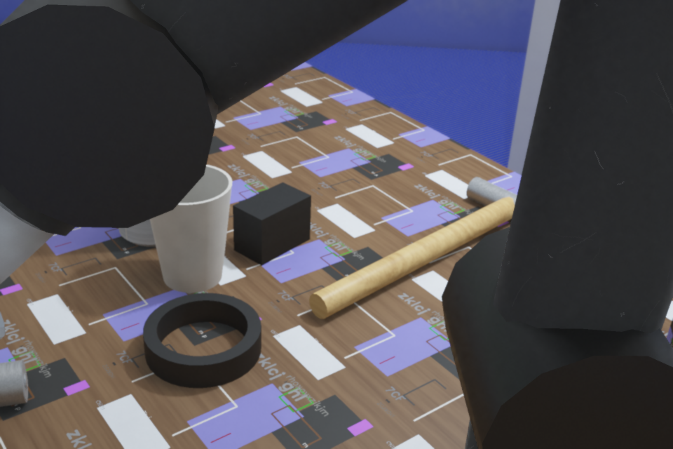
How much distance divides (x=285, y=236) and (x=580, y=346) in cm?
50.5

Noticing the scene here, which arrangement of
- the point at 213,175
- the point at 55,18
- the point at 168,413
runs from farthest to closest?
the point at 213,175 > the point at 168,413 > the point at 55,18

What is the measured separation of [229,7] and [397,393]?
0.419m

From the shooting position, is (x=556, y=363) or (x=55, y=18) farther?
(x=556, y=363)

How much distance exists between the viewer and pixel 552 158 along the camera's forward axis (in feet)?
1.113

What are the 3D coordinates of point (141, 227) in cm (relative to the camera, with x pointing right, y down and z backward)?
(-19.6, 0.3, -82.0)

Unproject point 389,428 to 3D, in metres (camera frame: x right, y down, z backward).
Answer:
(0.041, 0.157, -0.631)

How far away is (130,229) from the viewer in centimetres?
82.5

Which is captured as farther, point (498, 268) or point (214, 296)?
point (214, 296)

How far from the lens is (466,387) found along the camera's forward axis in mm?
398

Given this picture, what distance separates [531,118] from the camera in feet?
7.839

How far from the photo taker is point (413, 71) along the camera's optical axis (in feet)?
11.534

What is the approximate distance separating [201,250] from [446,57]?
3.101 metres

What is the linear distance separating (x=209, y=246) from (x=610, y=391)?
46.1 cm

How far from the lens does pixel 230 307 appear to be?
0.719 metres

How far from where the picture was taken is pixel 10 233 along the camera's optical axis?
377mm

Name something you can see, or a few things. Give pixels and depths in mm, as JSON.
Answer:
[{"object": "hammer", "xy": [418, 250], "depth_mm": 809}]

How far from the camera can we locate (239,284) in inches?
30.99
